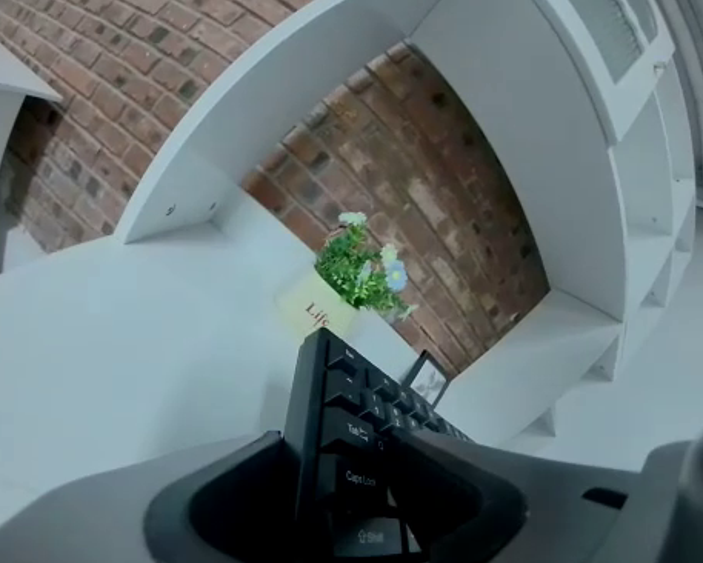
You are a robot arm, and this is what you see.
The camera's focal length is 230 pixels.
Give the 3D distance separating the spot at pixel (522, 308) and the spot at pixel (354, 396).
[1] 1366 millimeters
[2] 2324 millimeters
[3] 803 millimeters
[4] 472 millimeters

3

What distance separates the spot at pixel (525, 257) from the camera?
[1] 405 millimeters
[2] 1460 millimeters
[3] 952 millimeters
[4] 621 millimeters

4

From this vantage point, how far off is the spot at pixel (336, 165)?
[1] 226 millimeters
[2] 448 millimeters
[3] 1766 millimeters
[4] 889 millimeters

2

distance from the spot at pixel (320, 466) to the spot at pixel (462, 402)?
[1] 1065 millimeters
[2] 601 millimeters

2

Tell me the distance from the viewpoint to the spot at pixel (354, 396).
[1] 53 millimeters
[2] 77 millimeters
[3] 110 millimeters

3

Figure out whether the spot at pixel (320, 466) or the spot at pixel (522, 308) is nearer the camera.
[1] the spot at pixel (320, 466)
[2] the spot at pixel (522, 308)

1

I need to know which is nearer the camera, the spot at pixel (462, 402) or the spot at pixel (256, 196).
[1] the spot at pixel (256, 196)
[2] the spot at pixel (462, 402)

1

